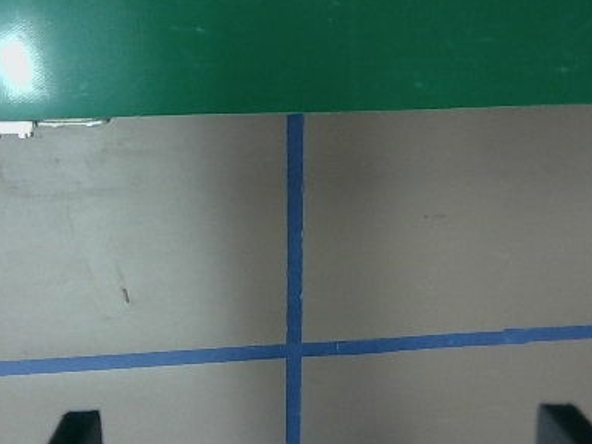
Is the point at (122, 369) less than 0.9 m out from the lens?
yes
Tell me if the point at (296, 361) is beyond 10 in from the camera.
yes
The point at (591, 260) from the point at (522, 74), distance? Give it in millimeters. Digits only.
174
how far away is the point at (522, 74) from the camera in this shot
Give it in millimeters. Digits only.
349
